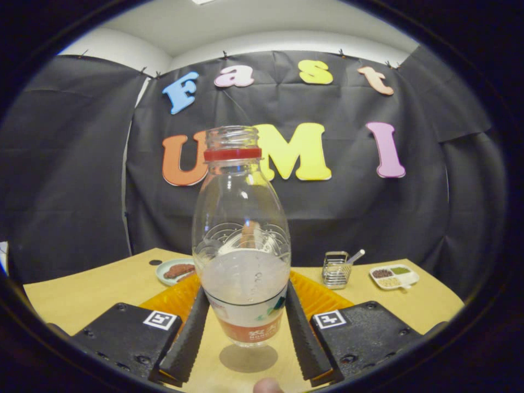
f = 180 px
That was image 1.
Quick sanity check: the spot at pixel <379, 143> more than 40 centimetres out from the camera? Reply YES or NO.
YES
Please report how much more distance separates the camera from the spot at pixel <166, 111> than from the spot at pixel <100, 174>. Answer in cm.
19.0 centimetres
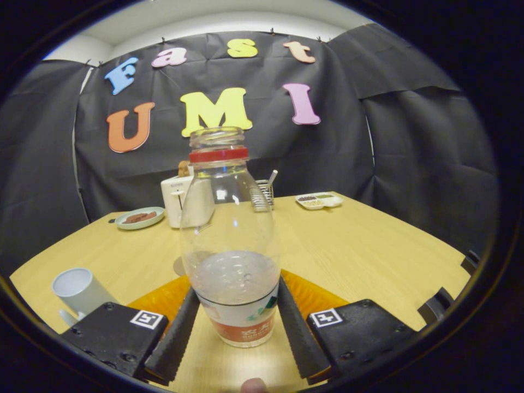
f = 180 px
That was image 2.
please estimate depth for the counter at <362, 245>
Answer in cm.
33.5 centimetres
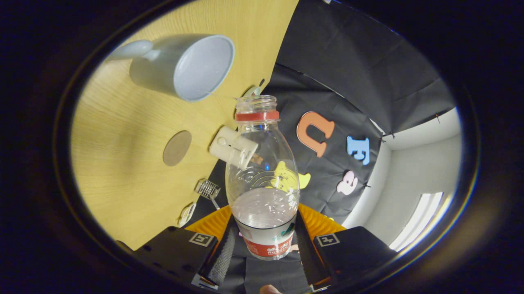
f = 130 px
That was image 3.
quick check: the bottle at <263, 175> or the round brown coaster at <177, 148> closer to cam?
the bottle
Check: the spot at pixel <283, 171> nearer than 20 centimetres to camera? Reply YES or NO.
YES
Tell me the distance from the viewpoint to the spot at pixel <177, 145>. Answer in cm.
33.6 centimetres
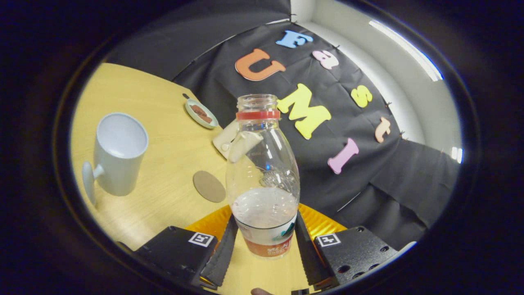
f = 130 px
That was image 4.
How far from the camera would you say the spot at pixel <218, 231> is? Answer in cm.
8.2 centimetres
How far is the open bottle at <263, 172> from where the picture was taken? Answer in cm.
9.1 centimetres
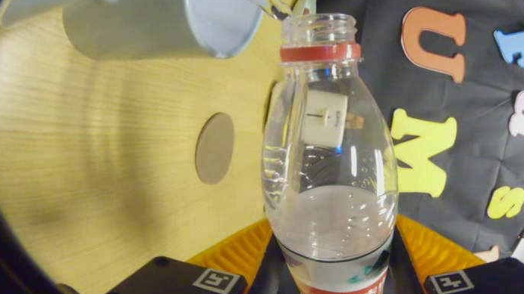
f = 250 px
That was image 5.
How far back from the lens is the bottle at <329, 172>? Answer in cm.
9.0 centimetres
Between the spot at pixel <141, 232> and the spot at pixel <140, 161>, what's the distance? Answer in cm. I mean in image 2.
48.8 centimetres
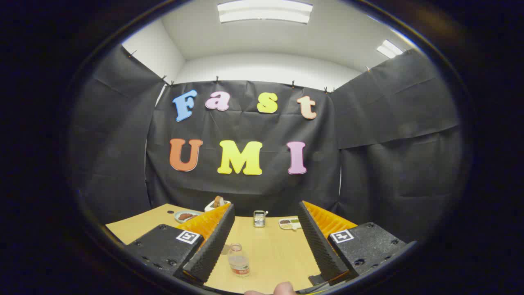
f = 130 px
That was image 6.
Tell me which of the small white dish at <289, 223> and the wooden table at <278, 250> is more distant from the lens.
the small white dish
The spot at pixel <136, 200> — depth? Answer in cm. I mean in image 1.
85.5 centimetres
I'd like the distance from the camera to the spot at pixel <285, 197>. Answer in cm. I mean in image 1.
68.7 centimetres
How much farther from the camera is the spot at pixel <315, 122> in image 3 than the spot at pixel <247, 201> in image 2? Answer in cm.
84.3 centimetres
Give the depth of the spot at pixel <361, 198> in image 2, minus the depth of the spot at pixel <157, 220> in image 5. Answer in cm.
64.7 centimetres
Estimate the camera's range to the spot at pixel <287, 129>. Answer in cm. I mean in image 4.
81.3 centimetres
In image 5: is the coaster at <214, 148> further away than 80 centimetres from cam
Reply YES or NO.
NO
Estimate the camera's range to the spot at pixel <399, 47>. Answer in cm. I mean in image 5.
70.8 centimetres
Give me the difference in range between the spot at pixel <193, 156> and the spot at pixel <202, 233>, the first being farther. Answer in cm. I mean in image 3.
40.7 centimetres
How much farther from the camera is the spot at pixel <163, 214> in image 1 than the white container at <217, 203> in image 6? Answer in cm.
11.0 centimetres
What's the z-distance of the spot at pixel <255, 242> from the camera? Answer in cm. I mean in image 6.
53.1 centimetres
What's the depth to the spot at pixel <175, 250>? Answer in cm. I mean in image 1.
77.5 centimetres
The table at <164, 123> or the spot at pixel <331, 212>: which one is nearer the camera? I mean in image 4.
the table at <164, 123>
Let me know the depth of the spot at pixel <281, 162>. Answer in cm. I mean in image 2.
83.1 centimetres
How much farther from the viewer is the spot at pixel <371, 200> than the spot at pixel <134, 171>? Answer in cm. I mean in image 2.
20.9 centimetres
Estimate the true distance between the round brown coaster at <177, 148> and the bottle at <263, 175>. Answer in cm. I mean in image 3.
36.6 centimetres
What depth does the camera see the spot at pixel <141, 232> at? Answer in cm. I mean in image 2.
47.0 centimetres
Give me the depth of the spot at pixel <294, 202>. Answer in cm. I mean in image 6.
98.6 centimetres
